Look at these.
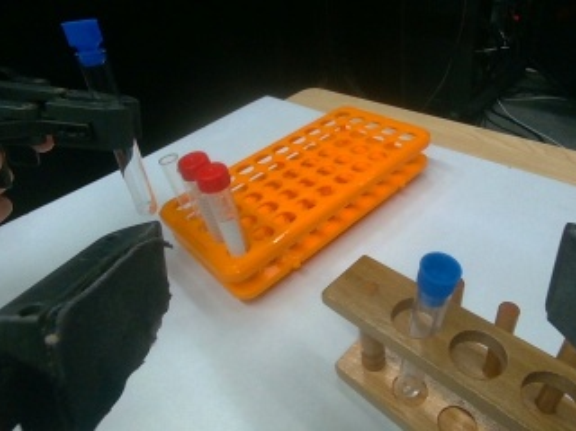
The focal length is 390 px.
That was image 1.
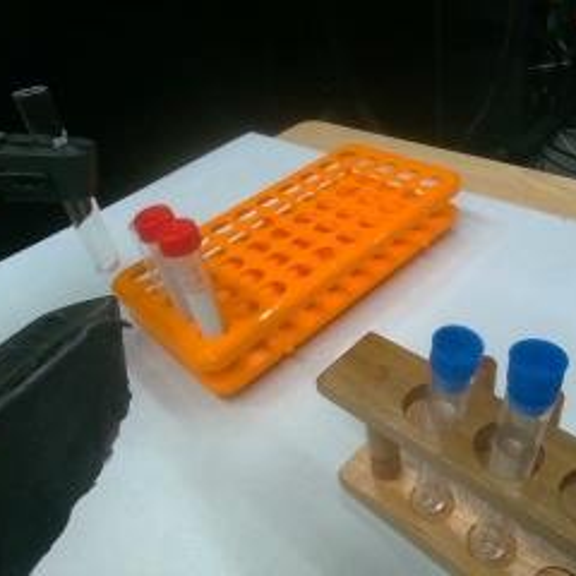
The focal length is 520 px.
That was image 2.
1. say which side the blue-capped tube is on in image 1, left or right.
left
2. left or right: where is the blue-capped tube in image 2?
right
